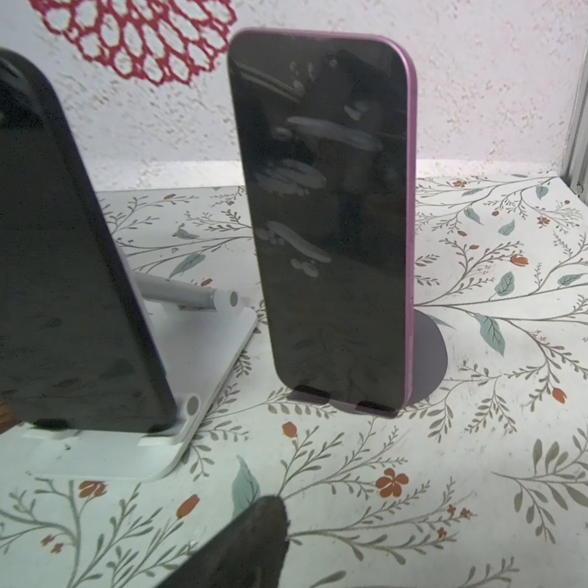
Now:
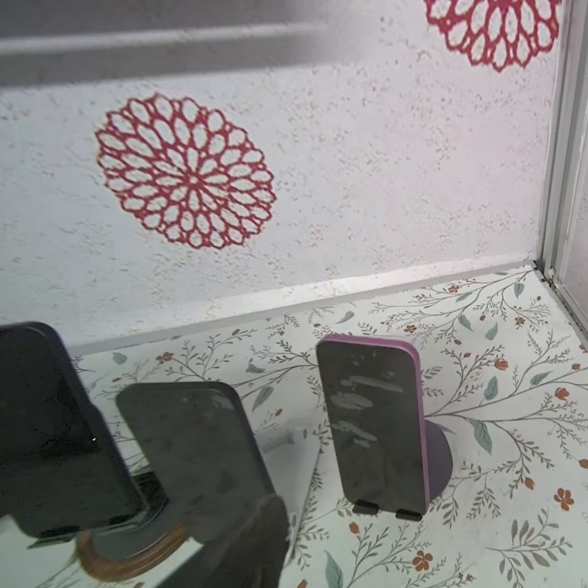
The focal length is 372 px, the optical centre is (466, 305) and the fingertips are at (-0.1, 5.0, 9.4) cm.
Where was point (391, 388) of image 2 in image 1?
[360, 141]
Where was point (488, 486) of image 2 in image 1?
[499, 393]
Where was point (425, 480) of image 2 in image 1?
[407, 368]
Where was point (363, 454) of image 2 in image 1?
[308, 296]
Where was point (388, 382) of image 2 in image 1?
[354, 127]
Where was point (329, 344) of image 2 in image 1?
[252, 51]
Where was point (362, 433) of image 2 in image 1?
[306, 248]
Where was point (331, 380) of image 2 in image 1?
[258, 131]
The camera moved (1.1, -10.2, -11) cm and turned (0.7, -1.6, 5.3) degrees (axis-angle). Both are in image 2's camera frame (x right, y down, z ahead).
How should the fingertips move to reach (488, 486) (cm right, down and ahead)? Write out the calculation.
Match in image 1: (499, 393)
Lens distortion: small, but non-square pixels can throw off triangulation
Estimated depth: about 33.5 cm
Right of the camera: about 2.0 cm
Down from the camera: about 15.3 cm
Offset = (right, down, depth) - fingertips = (2.0, 15.3, 33.5) - (-0.1, 5.0, 9.4) = (2.1, 10.3, 24.1) cm
Between the fingers? no
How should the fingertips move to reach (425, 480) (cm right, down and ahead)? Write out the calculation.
Match in image 1: (407, 368)
Lens distortion: small
With the camera's turn undone = (407, 368) rotated by (-0.7, 1.6, -5.3) degrees = (424, 377)
Parallax in y = 377 - 480 = -103 px
Pixels from centre = 377 - 305 = 72 px
Depth = (focal length * move down - pixels from centre * move ahead) / parallax = (372 * (-10.2) - 72 * (-11)) / (-103) = (-3794.4 - (-792)) / (-103) = -3002.4 / (-103) = 29.1 cm
Right of the camera: about -3.2 cm
Down from the camera: about 12.8 cm
Offset = (right, down, depth) - fingertips = (-3.2, 12.8, 29.1) - (-0.1, 5.0, 9.4) = (-3.1, 7.8, 19.7) cm
Between the fingers? no
